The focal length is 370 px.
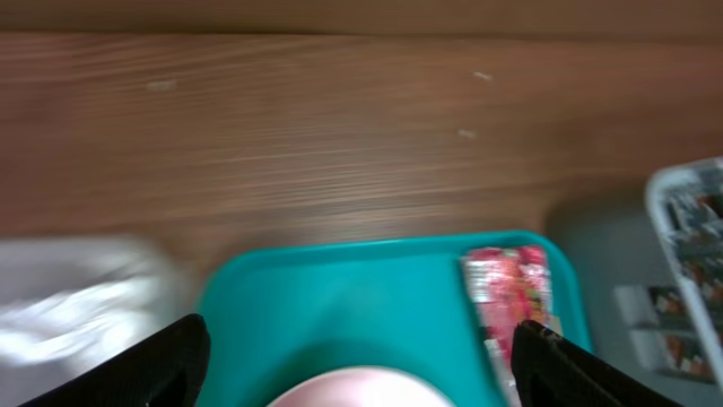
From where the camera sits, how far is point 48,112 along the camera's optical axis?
28.8cm

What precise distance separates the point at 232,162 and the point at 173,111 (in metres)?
0.066

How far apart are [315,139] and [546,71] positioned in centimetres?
25.8

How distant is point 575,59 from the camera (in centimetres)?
39.7

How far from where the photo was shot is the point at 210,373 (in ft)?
0.862

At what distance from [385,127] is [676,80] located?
0.355 m

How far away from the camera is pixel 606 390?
0.061 m

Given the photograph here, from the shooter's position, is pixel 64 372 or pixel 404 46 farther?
pixel 404 46

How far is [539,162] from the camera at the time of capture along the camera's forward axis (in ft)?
1.184

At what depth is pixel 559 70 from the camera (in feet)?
1.281

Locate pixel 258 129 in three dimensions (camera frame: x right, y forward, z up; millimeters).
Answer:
(-91, 316, 65)

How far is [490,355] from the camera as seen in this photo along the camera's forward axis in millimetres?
303

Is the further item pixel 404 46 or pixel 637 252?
pixel 404 46

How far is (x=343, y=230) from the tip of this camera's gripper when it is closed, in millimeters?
215

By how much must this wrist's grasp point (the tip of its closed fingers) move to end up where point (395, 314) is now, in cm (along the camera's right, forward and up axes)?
(2.8, 20.2, -5.5)

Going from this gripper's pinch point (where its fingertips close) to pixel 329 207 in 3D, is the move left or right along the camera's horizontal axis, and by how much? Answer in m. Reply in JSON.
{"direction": "left", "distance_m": 0.028}

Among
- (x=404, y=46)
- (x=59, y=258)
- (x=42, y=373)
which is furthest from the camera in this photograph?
(x=404, y=46)

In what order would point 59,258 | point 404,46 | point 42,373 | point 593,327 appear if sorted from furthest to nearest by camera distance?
point 404,46
point 593,327
point 59,258
point 42,373

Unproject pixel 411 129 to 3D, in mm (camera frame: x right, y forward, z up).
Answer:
(45, 344, 70)

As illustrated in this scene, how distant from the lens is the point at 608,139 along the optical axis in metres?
0.383

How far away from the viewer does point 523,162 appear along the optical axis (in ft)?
1.173

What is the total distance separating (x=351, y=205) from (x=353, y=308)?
0.085m

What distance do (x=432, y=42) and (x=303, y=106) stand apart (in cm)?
15.0

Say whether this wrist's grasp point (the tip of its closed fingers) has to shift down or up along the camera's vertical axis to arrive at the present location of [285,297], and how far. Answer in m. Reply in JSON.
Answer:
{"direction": "down", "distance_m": 0.039}

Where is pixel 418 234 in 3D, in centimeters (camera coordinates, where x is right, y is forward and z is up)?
(4.8, 32.1, -2.6)

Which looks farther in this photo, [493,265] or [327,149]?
[327,149]

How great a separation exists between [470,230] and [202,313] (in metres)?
0.230
